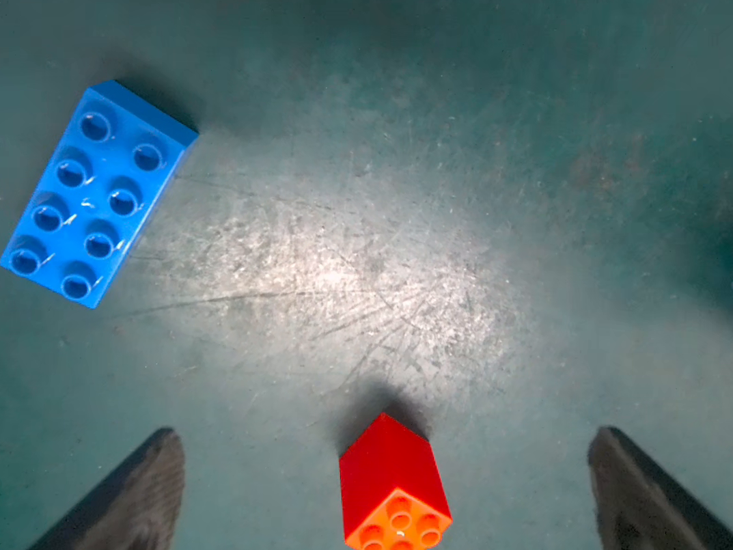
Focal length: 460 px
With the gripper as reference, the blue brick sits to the left.
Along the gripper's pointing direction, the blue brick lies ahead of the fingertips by 67 millimetres.
